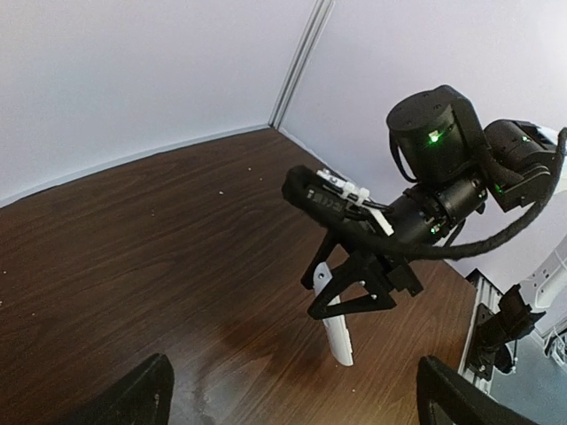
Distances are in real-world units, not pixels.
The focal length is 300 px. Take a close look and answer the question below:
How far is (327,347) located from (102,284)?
0.315 metres

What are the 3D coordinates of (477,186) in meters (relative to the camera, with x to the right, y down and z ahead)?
(0.166, -0.031, 0.229)

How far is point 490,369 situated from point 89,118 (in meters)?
0.866

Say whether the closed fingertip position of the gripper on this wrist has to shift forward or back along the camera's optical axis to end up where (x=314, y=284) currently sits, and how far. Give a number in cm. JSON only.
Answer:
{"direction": "forward", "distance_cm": 19.6}

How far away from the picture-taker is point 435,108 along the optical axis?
0.644ft

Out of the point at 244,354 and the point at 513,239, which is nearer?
the point at 244,354

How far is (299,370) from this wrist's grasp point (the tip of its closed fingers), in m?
0.291

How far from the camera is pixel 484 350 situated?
464 millimetres

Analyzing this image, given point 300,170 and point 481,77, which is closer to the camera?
point 300,170

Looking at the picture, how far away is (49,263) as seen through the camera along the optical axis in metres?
0.311

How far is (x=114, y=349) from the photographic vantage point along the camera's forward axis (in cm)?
28.0

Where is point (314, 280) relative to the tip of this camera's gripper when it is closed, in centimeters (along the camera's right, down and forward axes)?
(2.1, 0.5, 19.6)

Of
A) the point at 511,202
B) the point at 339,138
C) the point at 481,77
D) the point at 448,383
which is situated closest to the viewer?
the point at 448,383

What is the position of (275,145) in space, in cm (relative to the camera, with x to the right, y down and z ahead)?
(-4.1, -19.3, 74.3)

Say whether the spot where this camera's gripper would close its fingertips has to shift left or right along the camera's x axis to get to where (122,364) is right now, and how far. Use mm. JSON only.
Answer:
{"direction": "left", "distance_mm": 190}

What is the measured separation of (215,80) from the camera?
59.6 cm

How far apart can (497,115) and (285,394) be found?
67.4 cm

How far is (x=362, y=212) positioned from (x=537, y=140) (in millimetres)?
184

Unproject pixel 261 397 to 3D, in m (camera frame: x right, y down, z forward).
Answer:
(-0.034, 0.206, 0.307)

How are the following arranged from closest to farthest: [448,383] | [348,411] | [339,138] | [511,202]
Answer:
[448,383] < [511,202] < [348,411] < [339,138]

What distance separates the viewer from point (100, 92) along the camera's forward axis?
404mm

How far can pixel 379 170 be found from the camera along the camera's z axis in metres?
0.746

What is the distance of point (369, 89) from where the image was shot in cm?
68.3

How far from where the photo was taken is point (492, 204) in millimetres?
601

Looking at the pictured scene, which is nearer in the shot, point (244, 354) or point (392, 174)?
point (244, 354)

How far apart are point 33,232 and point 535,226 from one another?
3.266ft
